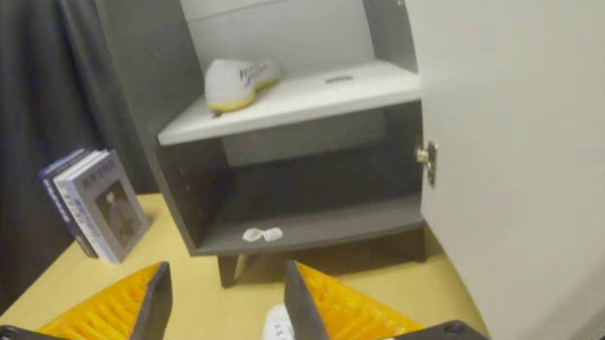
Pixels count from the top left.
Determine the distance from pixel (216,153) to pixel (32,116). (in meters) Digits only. 0.54
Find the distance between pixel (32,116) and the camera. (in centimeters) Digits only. 61
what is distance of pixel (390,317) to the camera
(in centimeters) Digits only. 10
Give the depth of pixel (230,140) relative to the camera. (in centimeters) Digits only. 66
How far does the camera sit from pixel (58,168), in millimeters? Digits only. 523
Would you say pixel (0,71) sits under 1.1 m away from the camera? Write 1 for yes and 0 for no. 1
